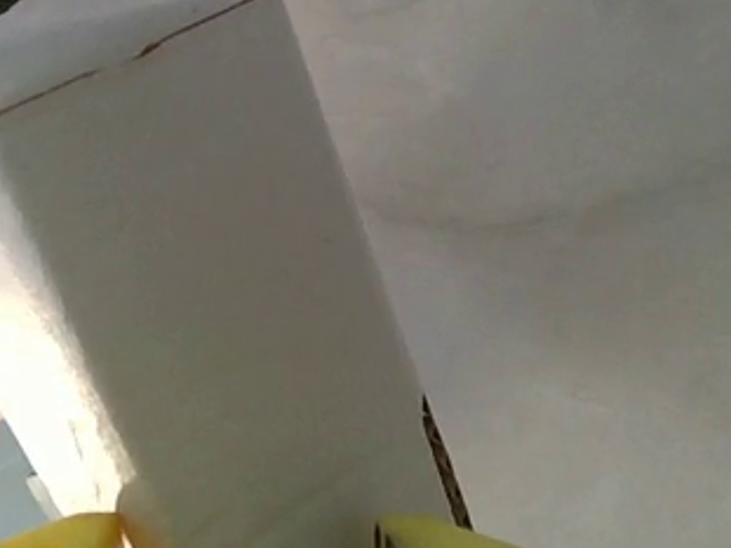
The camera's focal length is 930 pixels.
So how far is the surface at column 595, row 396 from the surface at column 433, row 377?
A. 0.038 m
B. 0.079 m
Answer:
B
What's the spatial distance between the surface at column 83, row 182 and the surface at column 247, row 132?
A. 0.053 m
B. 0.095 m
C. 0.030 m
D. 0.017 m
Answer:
D
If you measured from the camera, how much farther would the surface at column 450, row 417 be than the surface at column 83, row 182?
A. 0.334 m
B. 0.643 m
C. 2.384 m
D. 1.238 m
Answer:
A
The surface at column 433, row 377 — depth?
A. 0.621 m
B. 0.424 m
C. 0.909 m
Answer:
B
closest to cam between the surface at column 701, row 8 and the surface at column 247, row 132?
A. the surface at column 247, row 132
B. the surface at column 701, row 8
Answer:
A
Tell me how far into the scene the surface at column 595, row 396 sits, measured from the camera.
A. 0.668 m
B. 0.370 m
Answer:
B
